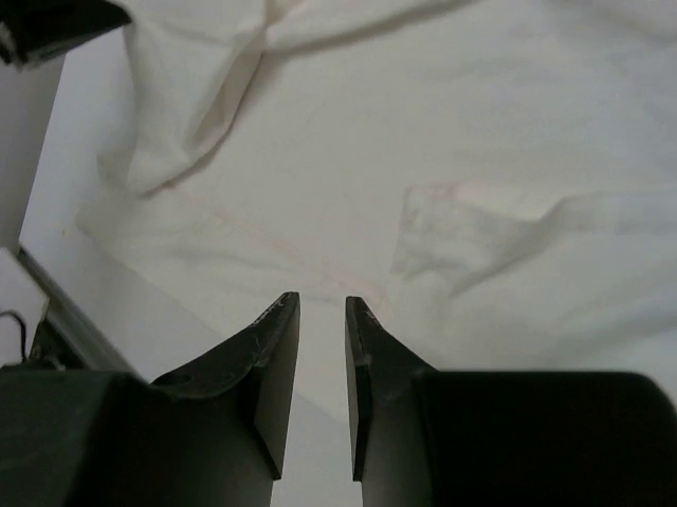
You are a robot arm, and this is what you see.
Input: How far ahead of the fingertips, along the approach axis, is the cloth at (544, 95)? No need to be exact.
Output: About 14 centimetres, forward only.
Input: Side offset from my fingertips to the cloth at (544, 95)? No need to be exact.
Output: Maybe 12 centimetres right.
